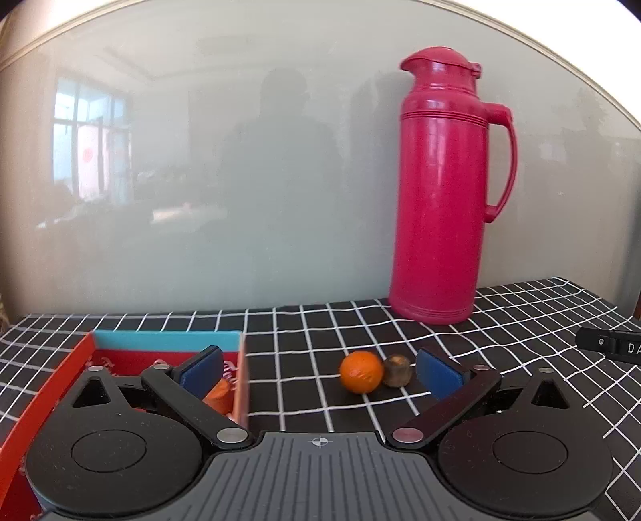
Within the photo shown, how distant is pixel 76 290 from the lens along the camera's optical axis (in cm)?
40.5

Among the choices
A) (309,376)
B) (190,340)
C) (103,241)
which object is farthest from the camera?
(103,241)

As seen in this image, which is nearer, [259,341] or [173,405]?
[173,405]

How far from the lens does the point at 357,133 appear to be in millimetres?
411

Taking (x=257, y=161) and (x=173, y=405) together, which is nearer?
(x=173, y=405)

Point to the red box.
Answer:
(52, 381)

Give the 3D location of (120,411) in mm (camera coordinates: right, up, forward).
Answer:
(-53, -36, 60)

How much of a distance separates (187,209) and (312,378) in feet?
0.99

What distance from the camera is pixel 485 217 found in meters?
0.36

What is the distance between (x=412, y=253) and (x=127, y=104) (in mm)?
486

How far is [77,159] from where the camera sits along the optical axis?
34.0 cm

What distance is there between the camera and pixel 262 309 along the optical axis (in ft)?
1.41

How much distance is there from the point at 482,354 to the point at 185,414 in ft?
1.11

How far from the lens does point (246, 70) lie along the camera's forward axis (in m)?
0.35

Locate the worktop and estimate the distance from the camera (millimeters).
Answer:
(521, 321), 380 millimeters

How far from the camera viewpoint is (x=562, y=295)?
45.8 centimetres

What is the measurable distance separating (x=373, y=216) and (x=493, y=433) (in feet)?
1.39

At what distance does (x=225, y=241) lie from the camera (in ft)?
1.42

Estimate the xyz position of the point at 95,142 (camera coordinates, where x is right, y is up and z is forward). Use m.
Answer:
(-0.361, 0.214, 0.340)
